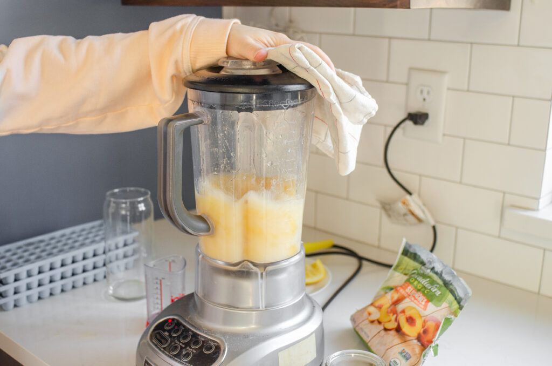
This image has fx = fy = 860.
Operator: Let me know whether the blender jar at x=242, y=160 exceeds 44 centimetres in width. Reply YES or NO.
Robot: NO.
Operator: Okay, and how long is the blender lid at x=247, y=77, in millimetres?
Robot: 152 millimetres.
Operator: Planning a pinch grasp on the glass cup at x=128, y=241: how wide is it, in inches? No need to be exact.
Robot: 3 inches.
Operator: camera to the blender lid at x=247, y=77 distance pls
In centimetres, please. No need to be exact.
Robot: 101 centimetres.
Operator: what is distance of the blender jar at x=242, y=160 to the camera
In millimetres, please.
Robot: 1055 millimetres.
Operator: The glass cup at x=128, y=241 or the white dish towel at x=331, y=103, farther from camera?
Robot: The glass cup.
